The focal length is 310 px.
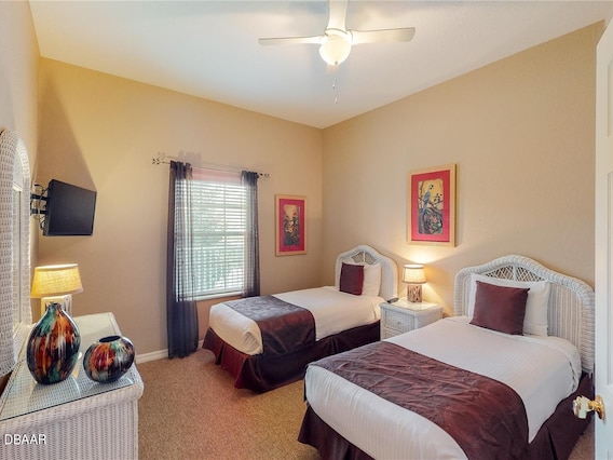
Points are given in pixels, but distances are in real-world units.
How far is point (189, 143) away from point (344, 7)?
8.09ft

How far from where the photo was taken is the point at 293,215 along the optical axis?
4637 millimetres

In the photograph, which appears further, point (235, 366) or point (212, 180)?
point (212, 180)

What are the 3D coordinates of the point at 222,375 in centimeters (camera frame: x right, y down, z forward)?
(-85, 147, 314)

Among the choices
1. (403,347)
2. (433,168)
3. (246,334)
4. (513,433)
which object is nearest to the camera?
(513,433)

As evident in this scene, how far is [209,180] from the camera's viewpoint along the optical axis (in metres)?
3.85

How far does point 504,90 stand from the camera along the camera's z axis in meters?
2.92

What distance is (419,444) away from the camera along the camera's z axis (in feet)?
4.44

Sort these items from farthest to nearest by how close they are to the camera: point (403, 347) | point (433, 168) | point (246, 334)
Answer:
point (433, 168)
point (246, 334)
point (403, 347)

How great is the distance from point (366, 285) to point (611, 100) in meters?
3.15

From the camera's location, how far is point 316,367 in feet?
6.59

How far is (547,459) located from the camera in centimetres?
185

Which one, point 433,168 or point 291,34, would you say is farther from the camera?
point 433,168

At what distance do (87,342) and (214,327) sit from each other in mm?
1391

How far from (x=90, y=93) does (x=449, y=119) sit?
12.3ft

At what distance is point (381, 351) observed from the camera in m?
2.19

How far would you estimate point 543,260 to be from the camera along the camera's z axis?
267cm

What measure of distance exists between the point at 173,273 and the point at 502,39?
390 centimetres

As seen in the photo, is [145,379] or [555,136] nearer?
[555,136]

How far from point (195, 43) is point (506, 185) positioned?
10.1 feet

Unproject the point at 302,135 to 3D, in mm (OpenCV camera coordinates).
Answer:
(-60, -1451, 4762)

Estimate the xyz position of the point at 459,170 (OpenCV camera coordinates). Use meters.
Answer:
(1.60, -0.63, 3.25)

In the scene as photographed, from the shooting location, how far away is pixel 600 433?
997 mm
